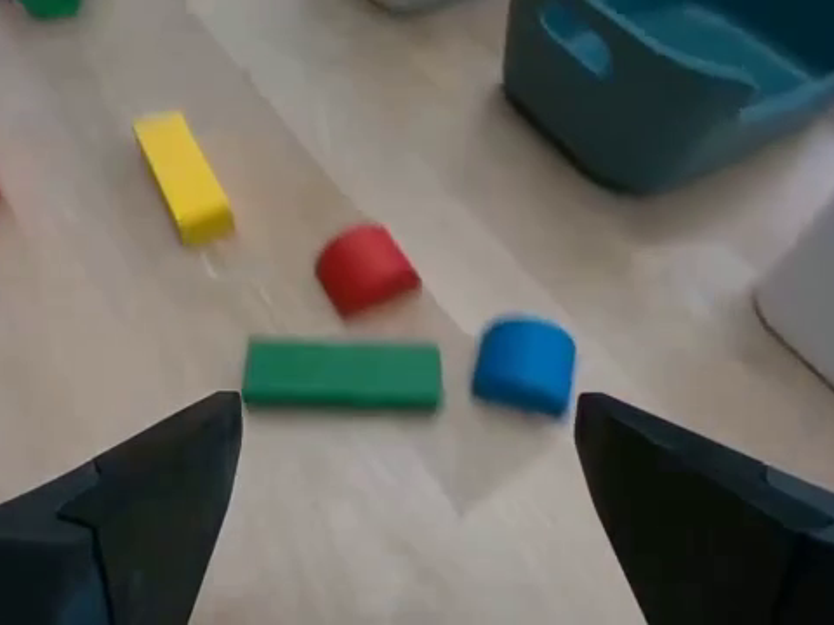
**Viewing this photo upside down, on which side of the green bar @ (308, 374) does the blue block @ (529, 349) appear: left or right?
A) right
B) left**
B)

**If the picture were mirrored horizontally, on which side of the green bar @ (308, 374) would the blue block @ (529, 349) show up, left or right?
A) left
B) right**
A)

